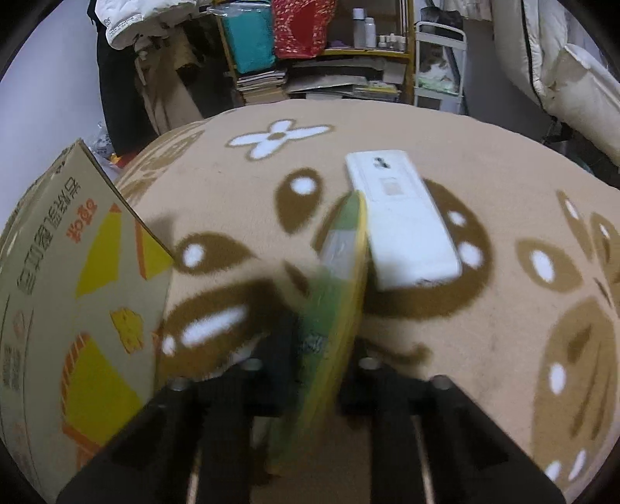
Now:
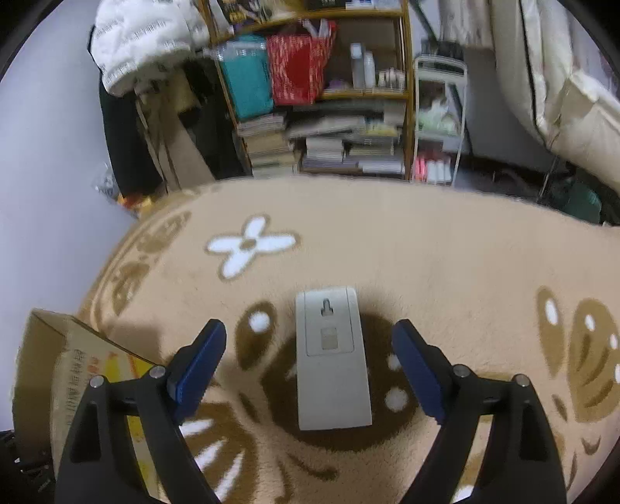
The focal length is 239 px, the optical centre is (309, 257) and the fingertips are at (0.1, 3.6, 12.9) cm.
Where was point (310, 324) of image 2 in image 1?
[366, 174]
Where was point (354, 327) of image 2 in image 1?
[414, 179]
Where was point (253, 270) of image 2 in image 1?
[287, 149]
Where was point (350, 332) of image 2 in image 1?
[411, 182]
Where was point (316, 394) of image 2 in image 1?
[391, 237]
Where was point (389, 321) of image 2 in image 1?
[440, 184]
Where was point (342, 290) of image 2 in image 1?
[392, 153]
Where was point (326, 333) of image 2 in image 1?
[386, 182]
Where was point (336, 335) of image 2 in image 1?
[397, 183]
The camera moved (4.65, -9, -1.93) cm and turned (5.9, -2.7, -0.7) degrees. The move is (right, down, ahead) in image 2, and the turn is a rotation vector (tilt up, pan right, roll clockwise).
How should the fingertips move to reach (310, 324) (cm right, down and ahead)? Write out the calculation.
Match in image 1: (366, 174)
Lens distortion: small
Without the rotation = (366, 174) rotated by (-5.9, 2.7, 0.7) degrees = (377, 201)
Shift in y = 201 - 324 = -123 px
Pixels from centre = 201 - 257 = -56 px
Depth = (focal length × move down - pixels from centre × move ahead) / shift = (239 × (-9) - (-56) × (-1.93)) / (-123) = (-2151 - 108.08) / (-123) = -2259.08 / (-123) = 18.4 cm
Right of the camera ≈ 0.0 cm
Down from the camera ≈ 5.3 cm
From the fingertips = (right, down, depth) - fingertips = (0.0, 5.3, 18.4) - (0.1, 3.6, 12.9) = (-0.1, 1.7, 5.5) cm
Between the fingers? no
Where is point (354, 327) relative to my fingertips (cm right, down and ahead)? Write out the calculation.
Match in image 1: (414, 179)
Lens distortion: too large to triangulate
Depth ≈ 16.7 cm
Right of the camera ≈ 3.3 cm
Down from the camera ≈ 5.1 cm
From the fingertips = (right, down, depth) - fingertips = (3.3, 5.1, 16.7) - (0.1, 3.6, 12.9) = (3.2, 1.5, 3.8) cm
Between the fingers? no
